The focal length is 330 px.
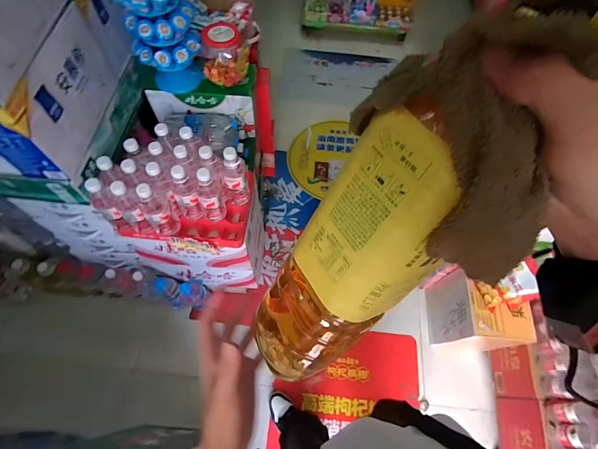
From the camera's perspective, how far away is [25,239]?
4.012ft

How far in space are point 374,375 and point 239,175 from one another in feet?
3.395

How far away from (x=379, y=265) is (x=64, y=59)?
824mm

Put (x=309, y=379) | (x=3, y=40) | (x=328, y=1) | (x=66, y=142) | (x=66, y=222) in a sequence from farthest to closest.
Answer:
(x=328, y=1), (x=309, y=379), (x=66, y=222), (x=66, y=142), (x=3, y=40)

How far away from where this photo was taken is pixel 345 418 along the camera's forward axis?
4.240 feet

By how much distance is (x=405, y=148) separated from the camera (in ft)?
0.541

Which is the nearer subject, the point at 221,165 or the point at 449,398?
the point at 221,165

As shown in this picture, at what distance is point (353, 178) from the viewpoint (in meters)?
0.193

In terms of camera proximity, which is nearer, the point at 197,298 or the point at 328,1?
the point at 197,298

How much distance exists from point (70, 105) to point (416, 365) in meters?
1.492

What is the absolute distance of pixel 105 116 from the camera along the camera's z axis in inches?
33.18

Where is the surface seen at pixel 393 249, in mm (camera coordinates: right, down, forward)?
(54, 14, 185)

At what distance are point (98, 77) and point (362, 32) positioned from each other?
6.507ft

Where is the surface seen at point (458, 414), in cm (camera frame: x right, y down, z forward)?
(63.3, 75.7, 129.9)

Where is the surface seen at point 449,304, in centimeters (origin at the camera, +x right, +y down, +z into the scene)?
(60.9, 32.4, 131.8)

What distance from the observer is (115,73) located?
2.834 ft

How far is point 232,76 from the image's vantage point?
0.989 metres

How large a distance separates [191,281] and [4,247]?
2.400 feet

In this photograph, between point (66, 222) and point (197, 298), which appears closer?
point (66, 222)

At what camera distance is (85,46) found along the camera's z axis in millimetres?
747

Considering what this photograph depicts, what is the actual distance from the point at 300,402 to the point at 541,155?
140.6 centimetres

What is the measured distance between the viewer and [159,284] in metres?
1.235

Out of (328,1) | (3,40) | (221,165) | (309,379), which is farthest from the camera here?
(328,1)
